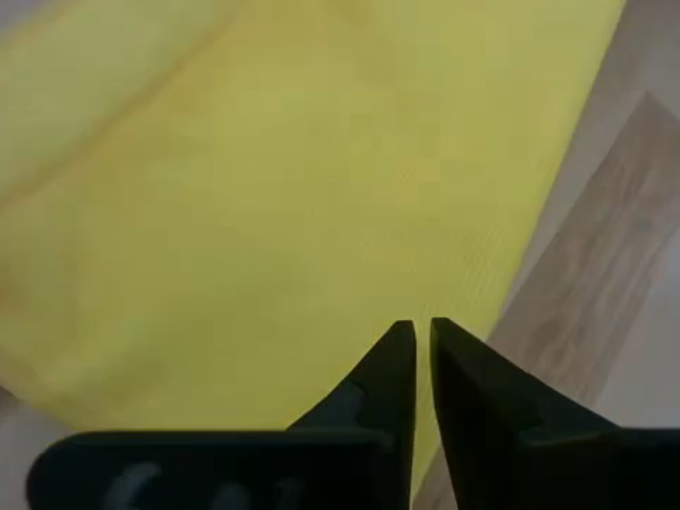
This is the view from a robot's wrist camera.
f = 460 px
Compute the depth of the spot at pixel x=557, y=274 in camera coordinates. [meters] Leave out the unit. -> 0.167
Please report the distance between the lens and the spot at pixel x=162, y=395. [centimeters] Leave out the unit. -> 12.0
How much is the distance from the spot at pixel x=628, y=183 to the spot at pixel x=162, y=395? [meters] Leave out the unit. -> 0.198
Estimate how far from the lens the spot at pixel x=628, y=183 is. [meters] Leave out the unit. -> 0.191
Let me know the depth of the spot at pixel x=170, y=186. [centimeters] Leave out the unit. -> 13.6
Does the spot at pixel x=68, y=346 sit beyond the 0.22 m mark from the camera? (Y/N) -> N.
